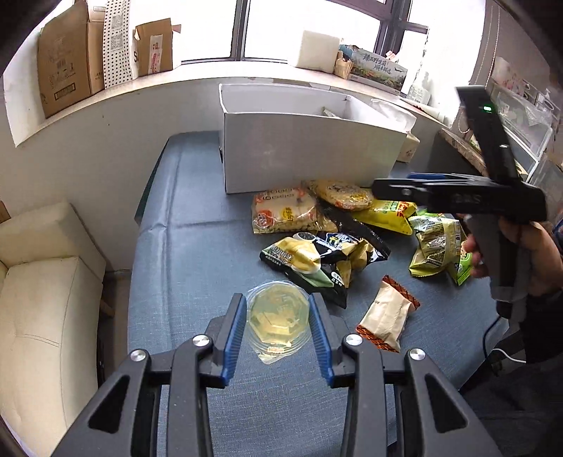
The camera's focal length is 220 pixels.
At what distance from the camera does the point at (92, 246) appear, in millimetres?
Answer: Approx. 559 mm.
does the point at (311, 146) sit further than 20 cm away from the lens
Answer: Yes.
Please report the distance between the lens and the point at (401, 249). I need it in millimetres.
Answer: Approx. 274 mm.
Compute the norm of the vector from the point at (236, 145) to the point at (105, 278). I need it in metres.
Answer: Approx. 0.899 m.
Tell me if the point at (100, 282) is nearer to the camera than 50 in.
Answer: Yes.
